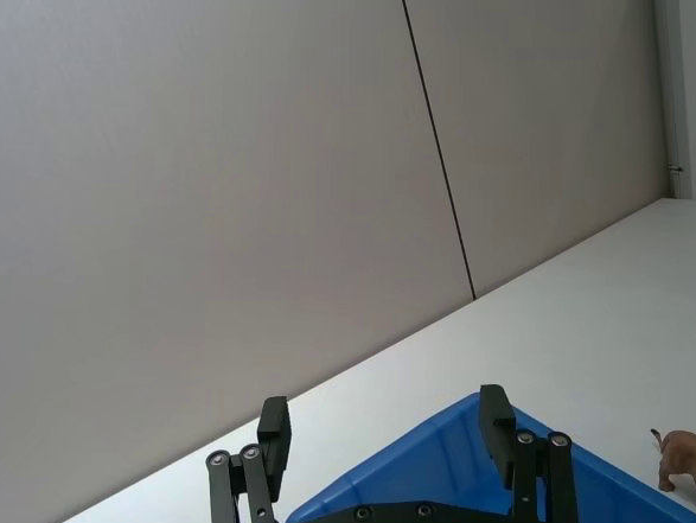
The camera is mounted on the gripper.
the point at (138, 18) distance to camera (cm) = 41.8
the point at (523, 106) distance to camera (cm) = 62.2
the point at (647, 134) distance to camera (cm) = 73.8
the point at (429, 370) distance to camera (cm) = 52.1
the point at (134, 509) distance to camera (cm) = 44.4
the point at (270, 357) distance to camera (cm) = 53.0
the point at (474, 191) distance from viewpoint (cm) = 61.4
straight-line distance the point at (523, 106) to the point at (270, 357) (cm) = 46.4
